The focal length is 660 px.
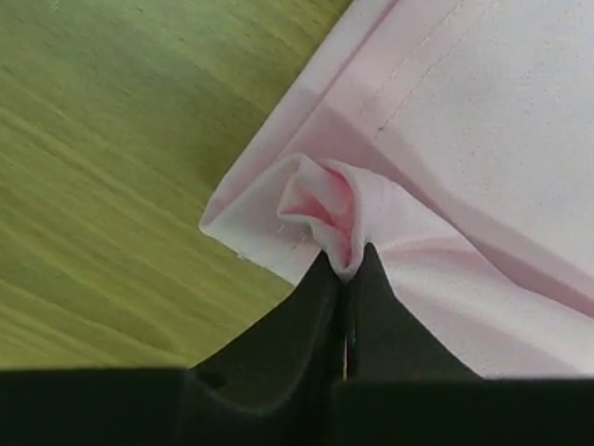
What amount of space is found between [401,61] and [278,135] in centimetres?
3.6

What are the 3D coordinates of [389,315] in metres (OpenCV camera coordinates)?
(0.014, 0.014, 0.099)

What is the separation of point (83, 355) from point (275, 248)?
7.6cm

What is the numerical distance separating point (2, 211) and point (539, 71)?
0.474 ft

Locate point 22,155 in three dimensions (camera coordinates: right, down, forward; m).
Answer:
(-0.069, -0.017, 0.176)

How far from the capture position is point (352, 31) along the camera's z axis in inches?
5.93

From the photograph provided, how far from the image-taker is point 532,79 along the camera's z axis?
0.153 meters

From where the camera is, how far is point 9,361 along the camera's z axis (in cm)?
21.5

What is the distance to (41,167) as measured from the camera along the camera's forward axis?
17.7 cm

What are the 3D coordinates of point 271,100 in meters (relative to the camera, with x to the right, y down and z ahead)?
(-0.006, -0.030, 0.162)

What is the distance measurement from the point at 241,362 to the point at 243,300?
4.47 inches

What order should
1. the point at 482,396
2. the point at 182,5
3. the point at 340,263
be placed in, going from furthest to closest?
the point at 182,5, the point at 340,263, the point at 482,396

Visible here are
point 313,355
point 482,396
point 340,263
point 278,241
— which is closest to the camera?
point 482,396

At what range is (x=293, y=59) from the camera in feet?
0.512

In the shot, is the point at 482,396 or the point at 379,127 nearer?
the point at 482,396

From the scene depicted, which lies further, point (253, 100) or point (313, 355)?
point (253, 100)

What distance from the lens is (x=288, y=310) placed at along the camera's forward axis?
10.4cm

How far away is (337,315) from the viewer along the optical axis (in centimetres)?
10.7

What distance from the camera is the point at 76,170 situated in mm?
177

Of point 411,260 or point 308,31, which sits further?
point 411,260

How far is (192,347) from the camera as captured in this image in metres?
0.208

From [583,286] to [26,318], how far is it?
0.164 meters

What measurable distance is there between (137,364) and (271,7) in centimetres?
12.0
